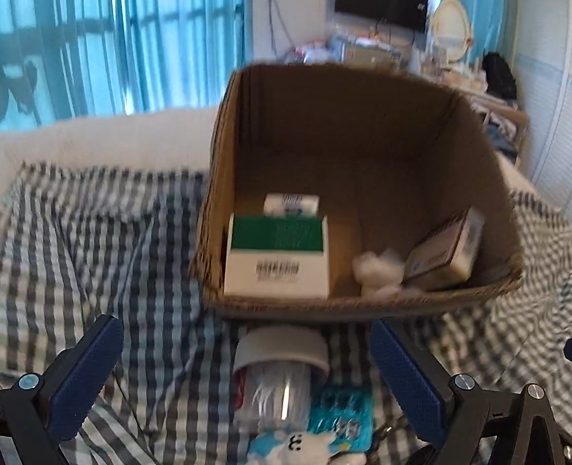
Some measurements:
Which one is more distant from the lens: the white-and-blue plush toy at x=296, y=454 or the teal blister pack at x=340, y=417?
The teal blister pack.
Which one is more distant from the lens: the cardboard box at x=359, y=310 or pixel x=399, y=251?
Pixel x=399, y=251.
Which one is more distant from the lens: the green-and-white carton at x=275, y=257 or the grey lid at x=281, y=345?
The green-and-white carton.
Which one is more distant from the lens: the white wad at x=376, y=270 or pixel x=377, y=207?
Pixel x=377, y=207.
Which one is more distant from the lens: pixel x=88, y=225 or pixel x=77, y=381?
Pixel x=88, y=225.
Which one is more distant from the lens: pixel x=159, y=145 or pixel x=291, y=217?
Pixel x=159, y=145.
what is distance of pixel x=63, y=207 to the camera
12.5 inches.
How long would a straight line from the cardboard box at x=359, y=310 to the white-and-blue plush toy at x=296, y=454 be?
4.5 inches.
